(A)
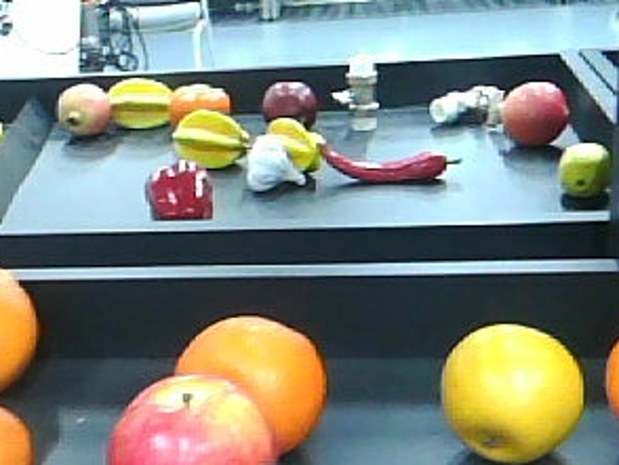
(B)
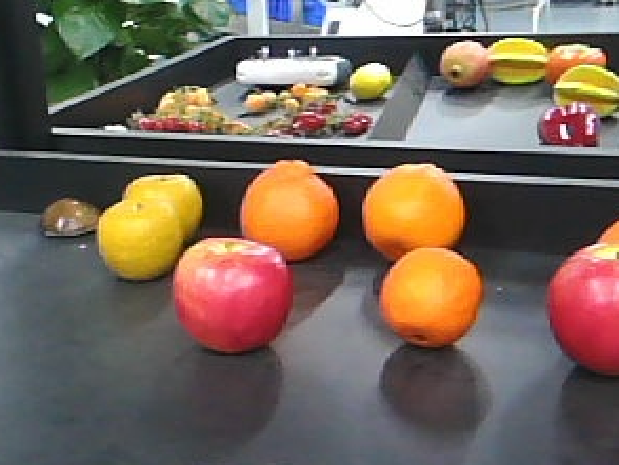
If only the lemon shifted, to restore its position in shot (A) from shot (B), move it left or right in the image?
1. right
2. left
1.

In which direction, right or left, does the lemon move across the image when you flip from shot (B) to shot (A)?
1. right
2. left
1.

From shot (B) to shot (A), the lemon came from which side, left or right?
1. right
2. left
2.

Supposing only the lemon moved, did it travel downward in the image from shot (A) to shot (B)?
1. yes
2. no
2.

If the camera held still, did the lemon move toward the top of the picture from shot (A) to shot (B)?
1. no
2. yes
2.

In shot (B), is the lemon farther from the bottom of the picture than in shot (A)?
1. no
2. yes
2.

